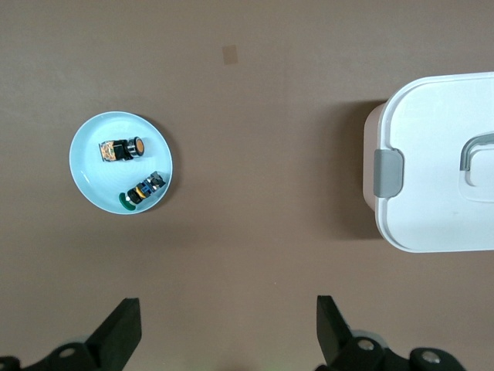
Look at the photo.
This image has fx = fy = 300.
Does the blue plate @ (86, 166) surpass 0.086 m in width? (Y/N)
Y.
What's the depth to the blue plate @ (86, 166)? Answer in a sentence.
Its depth is about 0.554 m.
